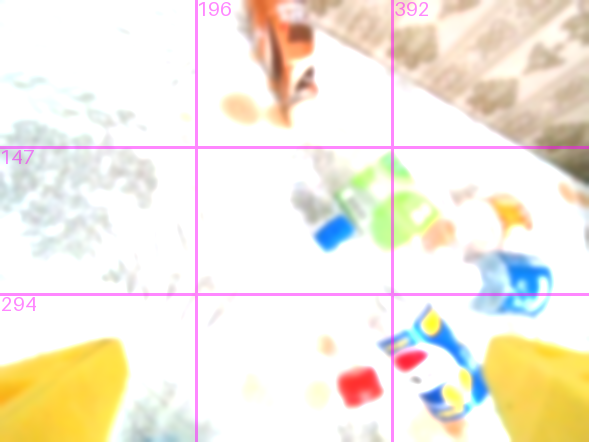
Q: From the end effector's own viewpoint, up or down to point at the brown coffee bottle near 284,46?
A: Up
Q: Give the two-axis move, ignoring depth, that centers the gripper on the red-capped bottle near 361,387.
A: 4.1 cm right, 13.5 cm down
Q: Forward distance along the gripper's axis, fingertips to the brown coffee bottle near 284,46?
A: 29.4 cm
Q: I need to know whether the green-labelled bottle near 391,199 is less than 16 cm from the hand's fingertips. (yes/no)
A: No
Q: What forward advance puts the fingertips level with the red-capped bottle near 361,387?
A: 10.0 cm
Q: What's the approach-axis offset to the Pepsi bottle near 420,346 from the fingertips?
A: 12.5 cm
